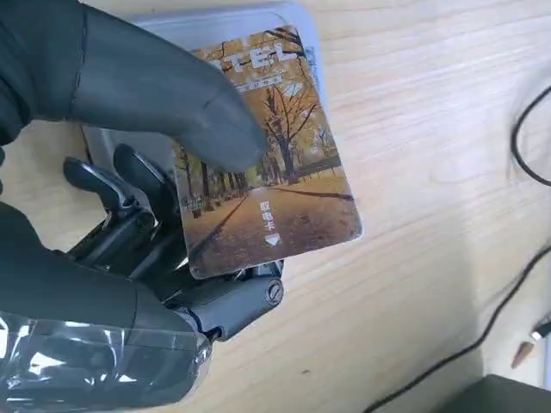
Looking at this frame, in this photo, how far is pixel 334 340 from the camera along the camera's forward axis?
0.906 ft

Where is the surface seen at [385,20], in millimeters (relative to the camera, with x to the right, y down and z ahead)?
(68, -116, 236)

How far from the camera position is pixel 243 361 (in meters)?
0.241

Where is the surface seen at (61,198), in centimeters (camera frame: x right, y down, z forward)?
(-10.7, -0.4, 17.9)

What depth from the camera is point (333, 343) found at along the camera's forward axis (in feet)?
0.907

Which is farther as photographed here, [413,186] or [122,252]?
[413,186]

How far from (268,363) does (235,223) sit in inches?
6.54

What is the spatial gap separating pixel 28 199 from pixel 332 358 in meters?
0.226

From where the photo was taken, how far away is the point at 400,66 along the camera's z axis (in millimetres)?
250

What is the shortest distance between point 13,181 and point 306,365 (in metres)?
0.218

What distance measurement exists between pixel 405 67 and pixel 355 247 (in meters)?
0.126

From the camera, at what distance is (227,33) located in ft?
0.621

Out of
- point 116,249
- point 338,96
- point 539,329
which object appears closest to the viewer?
point 116,249

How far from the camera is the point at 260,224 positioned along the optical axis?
0.119 m

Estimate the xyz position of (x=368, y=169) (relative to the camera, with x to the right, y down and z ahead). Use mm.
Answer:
(63, -25, 256)

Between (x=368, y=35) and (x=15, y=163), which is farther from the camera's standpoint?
(x=368, y=35)

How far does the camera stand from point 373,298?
286mm

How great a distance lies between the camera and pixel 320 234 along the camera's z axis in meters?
0.118

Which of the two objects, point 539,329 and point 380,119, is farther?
point 539,329

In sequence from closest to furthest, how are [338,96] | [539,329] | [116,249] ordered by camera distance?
[116,249] → [338,96] → [539,329]

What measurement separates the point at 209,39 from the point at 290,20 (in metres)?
0.048

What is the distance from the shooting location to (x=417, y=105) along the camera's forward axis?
10.41 inches

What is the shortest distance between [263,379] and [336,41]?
0.729 feet
